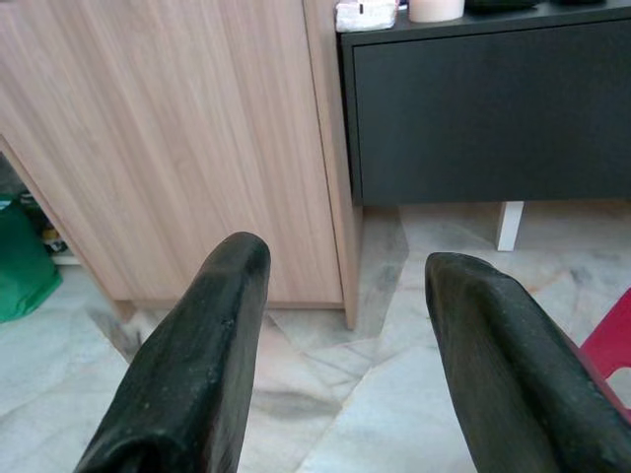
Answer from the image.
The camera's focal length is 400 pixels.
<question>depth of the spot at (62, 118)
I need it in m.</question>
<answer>About 0.639 meters from the camera.</answer>
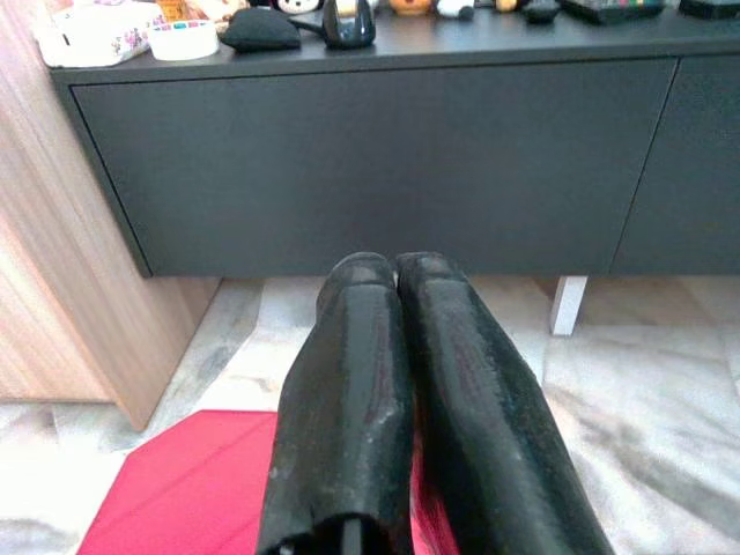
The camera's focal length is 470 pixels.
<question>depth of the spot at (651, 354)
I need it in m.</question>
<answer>About 0.876 meters from the camera.</answer>
